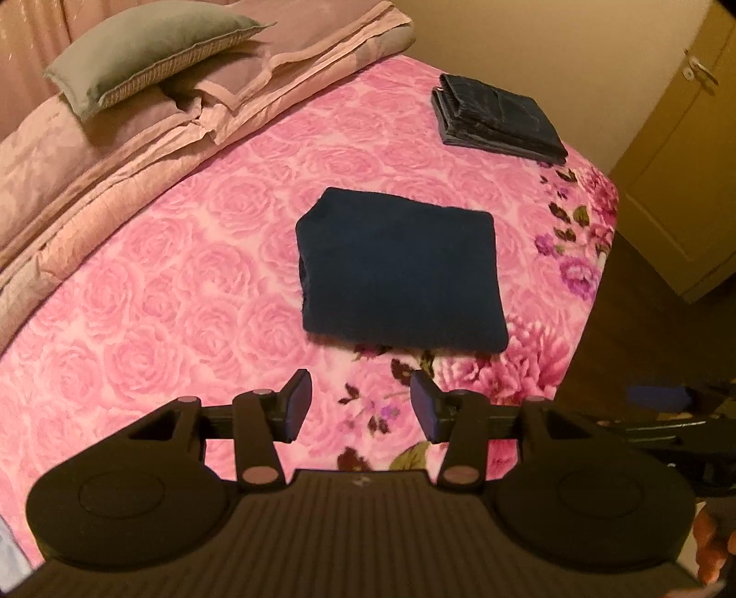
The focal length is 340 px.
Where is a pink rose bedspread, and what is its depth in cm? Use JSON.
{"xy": [192, 276], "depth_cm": 48.0}
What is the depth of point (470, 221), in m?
0.515
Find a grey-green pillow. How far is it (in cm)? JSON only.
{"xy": [147, 46], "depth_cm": 37.7}
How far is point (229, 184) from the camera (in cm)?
57.1
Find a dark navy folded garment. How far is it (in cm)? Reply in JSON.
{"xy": [399, 271], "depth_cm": 47.5}
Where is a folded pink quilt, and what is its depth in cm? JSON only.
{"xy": [92, 151], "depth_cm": 40.7}
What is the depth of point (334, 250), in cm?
47.8
